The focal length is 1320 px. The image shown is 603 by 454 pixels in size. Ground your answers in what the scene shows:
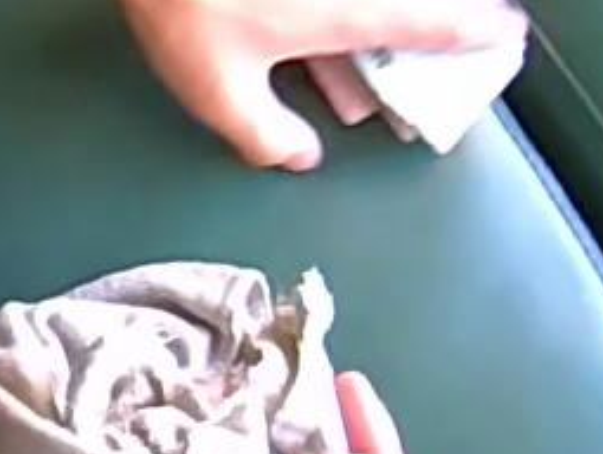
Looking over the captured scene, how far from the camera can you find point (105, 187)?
0.47 meters

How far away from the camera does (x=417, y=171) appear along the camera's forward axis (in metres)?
0.45

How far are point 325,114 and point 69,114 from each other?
0.09 m

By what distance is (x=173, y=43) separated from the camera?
396 mm

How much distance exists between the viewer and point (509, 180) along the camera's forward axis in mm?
458

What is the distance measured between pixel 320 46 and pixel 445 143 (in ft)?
0.20

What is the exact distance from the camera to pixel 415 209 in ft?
1.46

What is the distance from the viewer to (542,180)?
47.3 cm

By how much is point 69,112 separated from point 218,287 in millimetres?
90

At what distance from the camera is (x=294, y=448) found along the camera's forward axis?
381 millimetres

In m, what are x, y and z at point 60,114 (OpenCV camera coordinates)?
(-0.086, -0.040, 0.467)

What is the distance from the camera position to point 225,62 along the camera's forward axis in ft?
1.32

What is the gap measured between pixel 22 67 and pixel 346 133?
0.12m

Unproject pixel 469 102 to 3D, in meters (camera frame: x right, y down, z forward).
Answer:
(0.058, -0.043, 0.457)

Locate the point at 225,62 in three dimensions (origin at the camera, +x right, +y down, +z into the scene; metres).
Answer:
(-0.023, -0.050, 0.402)

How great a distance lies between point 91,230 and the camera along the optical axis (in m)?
0.46
